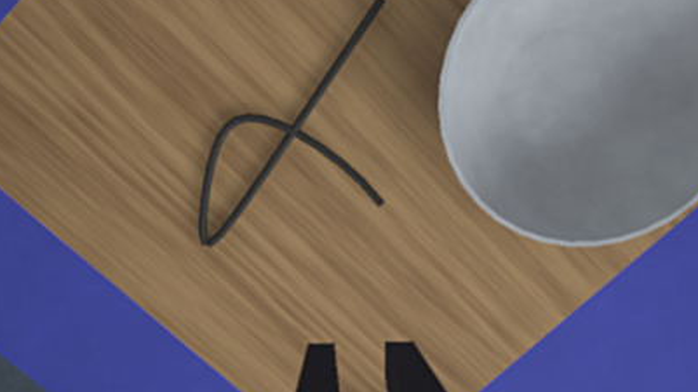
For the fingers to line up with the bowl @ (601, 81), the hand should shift 17.9 cm right.
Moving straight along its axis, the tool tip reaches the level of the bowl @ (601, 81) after 22.6 cm.
